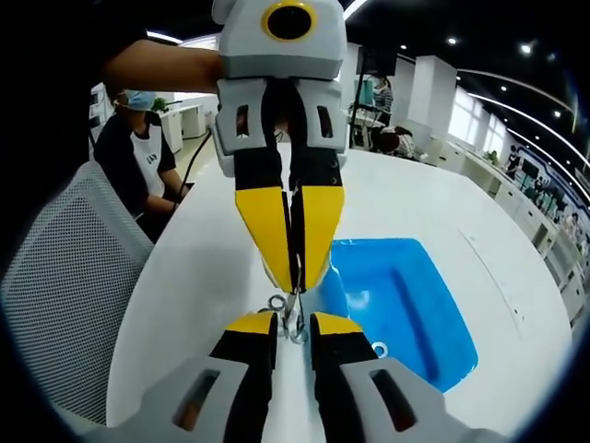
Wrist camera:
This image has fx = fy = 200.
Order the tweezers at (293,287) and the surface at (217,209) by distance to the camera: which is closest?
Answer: The tweezers at (293,287).
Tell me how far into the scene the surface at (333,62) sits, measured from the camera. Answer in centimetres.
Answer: Roughly 8.9 cm.
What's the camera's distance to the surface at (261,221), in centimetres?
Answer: Roughly 8.1 cm.
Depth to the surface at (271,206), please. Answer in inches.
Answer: Roughly 3.3 in.
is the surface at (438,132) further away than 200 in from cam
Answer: No.
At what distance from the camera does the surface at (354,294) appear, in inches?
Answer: Roughly 7.9 in.
